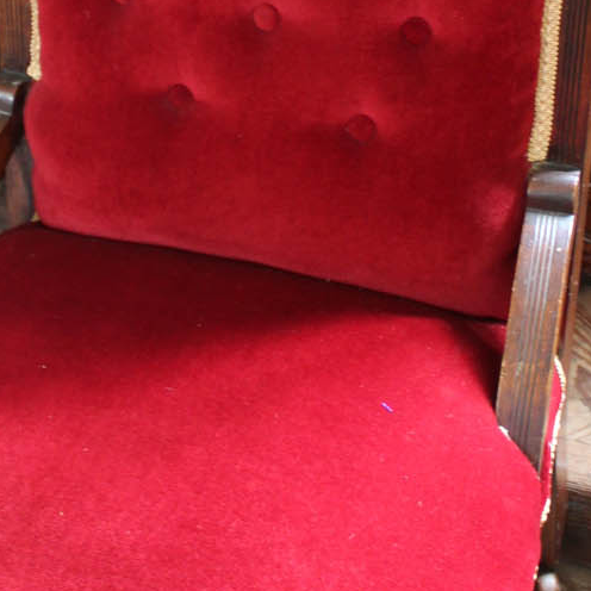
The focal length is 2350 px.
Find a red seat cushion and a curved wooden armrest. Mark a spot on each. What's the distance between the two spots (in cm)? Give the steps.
Red seat cushion: pixel (148, 578), depth ≈ 153.0 cm
Curved wooden armrest: pixel (537, 308), depth ≈ 166.0 cm
Offset across the image ≈ 31.9 cm
Depth offset = 166.0 - 153.0 = 13.0 cm
Distance = sqrt(offset across the image^2 + depth offset^2) = sqrt(31.9^2 + 13.0^2) = 34.4 cm
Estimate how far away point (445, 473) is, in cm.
159.7
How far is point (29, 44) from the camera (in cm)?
185.6
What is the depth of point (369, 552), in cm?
153.9
